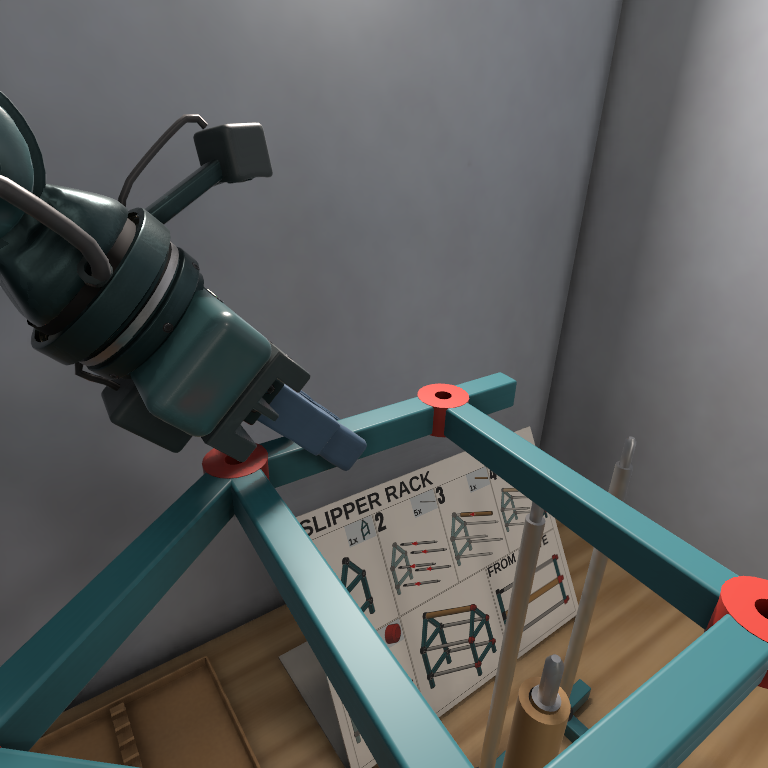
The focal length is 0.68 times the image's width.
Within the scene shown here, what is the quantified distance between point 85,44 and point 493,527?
0.71 m

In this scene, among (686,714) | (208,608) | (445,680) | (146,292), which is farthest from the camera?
(208,608)

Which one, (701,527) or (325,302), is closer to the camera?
(325,302)

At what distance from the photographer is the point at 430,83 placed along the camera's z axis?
0.66m

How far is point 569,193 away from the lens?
0.89 meters

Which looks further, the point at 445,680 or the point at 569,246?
the point at 569,246

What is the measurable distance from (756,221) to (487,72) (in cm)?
41.7

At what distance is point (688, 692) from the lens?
17.1 centimetres

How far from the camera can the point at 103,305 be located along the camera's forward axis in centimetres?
18.7

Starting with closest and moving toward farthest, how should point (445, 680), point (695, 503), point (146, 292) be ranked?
point (146, 292) → point (445, 680) → point (695, 503)

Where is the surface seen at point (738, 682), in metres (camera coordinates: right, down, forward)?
(0.117, 0.099, 0.175)

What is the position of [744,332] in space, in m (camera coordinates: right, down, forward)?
(0.519, -0.074, 0.762)

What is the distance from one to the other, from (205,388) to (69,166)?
0.40 meters

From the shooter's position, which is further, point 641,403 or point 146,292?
point 641,403

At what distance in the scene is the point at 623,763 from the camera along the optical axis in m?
0.15

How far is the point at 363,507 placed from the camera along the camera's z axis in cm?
65.2

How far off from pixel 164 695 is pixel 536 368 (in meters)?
0.79

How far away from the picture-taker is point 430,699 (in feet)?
2.17

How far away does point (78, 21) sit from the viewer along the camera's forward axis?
43.8 cm

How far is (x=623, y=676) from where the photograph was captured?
2.406ft

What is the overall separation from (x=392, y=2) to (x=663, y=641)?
3.040ft

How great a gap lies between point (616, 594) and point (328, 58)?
87.7 cm

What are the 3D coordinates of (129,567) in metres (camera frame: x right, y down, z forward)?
(-0.103, 0.074, 0.214)
